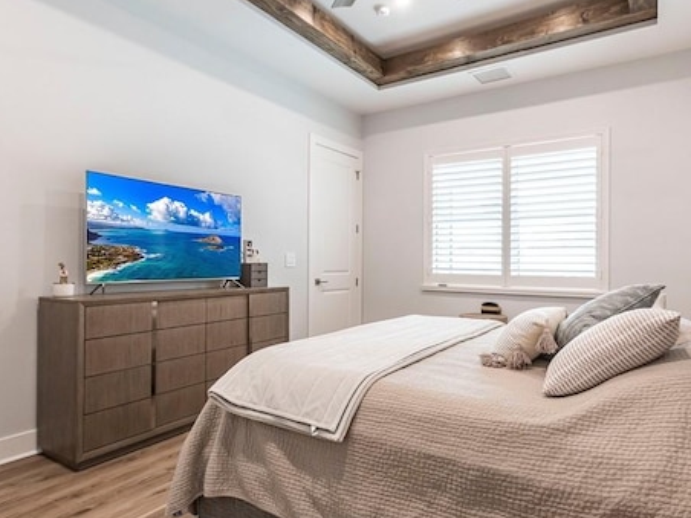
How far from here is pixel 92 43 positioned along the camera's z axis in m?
2.99

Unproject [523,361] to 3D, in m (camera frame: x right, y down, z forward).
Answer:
(0.69, 0.39, 1.67)

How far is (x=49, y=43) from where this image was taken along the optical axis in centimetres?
280

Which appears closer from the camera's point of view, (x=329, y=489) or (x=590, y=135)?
(x=329, y=489)

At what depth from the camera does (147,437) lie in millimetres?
2740

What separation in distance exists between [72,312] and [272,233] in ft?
6.55

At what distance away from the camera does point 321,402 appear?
146cm

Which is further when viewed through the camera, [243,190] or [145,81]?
[243,190]

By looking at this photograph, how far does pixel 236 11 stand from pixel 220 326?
2.18 metres

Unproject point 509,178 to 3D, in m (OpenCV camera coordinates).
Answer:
(1.61, -0.78, 4.32)

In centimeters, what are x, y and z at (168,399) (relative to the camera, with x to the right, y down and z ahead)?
(-110, 89, 286)

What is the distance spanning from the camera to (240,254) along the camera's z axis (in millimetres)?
3751

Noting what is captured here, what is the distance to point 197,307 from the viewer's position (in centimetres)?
302

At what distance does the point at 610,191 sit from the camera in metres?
3.81

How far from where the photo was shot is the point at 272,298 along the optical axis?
3.59 m

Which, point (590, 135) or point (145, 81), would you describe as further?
point (590, 135)

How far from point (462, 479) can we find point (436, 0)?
3.28 metres

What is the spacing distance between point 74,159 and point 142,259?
0.71 metres

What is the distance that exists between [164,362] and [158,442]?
499 mm

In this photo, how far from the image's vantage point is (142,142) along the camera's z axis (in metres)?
3.24

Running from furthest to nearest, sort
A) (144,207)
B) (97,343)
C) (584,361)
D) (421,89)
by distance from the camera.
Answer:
(421,89) > (144,207) > (97,343) > (584,361)

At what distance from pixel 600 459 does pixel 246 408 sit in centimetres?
113

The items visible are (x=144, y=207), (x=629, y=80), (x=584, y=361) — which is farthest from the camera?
(x=629, y=80)
